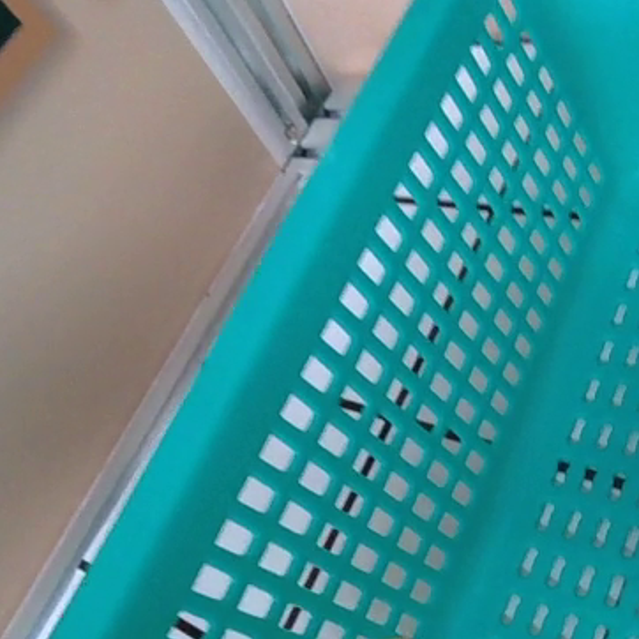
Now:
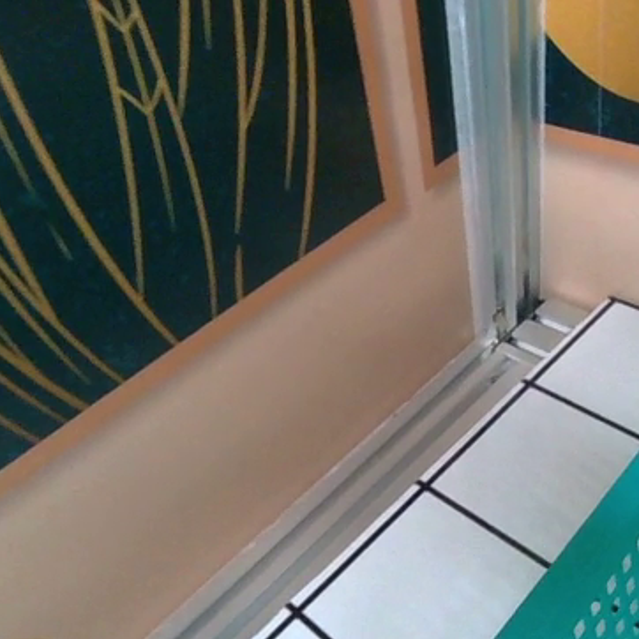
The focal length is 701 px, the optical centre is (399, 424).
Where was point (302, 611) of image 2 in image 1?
hidden
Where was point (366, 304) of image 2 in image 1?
[79, 173]
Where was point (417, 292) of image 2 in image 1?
[153, 136]
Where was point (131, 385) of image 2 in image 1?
out of view
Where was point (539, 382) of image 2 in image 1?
hidden
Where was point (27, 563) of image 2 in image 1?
out of view
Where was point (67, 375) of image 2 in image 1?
out of view
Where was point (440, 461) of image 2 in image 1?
hidden
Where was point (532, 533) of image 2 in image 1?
hidden
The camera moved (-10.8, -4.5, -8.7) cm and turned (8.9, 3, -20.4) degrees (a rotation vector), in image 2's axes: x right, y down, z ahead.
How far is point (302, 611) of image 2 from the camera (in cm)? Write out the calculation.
Match in image 1: hidden, so can't triangulate
Estimated depth ≈ 35.6 cm
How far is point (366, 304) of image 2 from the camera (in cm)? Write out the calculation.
Match in image 1: (79, 173)
Lens distortion: small
Without the rotation = (79, 173) rotated by (-8.9, -3, 20.4) degrees = (139, 187)
Disparity in x = 139 - 366 = -227 px
Pixels from centre = 139 - 399 = -260 px
Depth = (focal length × move right - pixels from centre × move ahead) / disparity = (701 × (-10.8) - (-260) × (-8.7)) / (-227) = (-7570.8 - 2262) / (-227) = -9832.8 / (-227) = 43.3 cm
